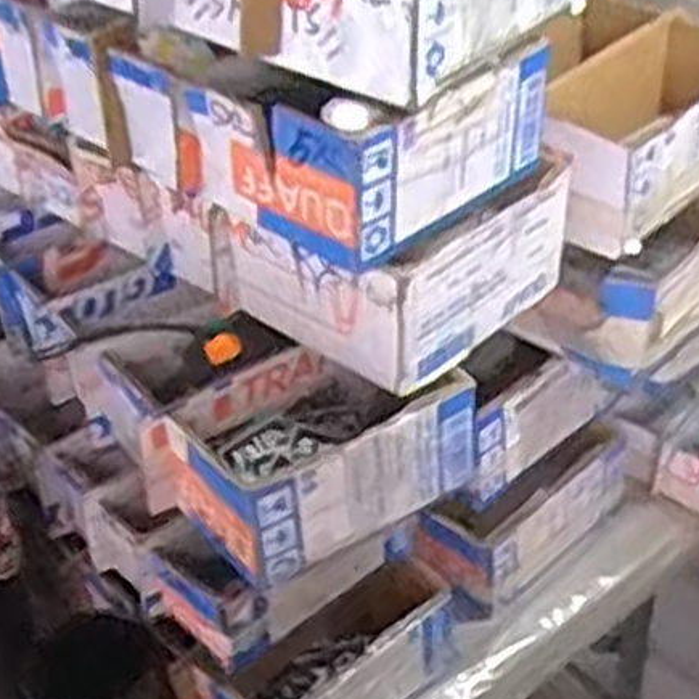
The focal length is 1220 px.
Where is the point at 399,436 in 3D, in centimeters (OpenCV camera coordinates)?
(2.8, 4.9, 68.0)

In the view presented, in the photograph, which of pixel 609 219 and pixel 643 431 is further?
pixel 643 431

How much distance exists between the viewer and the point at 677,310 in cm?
78.6

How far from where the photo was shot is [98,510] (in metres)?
0.761

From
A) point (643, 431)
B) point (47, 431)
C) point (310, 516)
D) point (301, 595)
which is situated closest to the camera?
point (310, 516)

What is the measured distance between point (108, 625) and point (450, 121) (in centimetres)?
40.1

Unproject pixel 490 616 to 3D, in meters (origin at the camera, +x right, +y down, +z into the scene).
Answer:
(0.102, 0.193, 0.865)

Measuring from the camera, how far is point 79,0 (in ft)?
2.365

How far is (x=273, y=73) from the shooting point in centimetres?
64.4

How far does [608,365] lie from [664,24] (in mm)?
239

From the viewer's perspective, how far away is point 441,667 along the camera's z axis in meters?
0.831

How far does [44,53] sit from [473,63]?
0.267 metres

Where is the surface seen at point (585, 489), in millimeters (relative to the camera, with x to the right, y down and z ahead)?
(174, 103, 889)

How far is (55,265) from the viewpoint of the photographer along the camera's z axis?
0.851m

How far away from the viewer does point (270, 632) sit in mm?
745

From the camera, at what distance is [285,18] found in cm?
62.1

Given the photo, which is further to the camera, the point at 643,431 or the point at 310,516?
the point at 643,431

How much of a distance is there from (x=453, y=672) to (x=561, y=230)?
12.28 inches

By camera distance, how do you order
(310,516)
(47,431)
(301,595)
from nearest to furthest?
(310,516) → (301,595) → (47,431)

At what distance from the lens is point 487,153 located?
0.673m

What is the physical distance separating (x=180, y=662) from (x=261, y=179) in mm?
319

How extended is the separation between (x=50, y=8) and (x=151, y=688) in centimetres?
41.4
